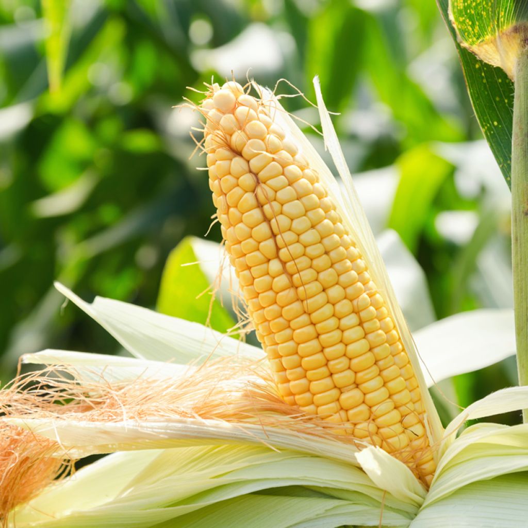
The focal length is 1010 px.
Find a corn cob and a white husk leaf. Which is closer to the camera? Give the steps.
Corn cob: pixel (308, 284), depth ≈ 39.5 cm
White husk leaf: pixel (159, 333), depth ≈ 46.1 cm
Depths: 39.5 < 46.1
Answer: corn cob
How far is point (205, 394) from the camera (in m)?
0.41
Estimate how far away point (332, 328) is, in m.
0.40
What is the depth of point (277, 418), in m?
0.40
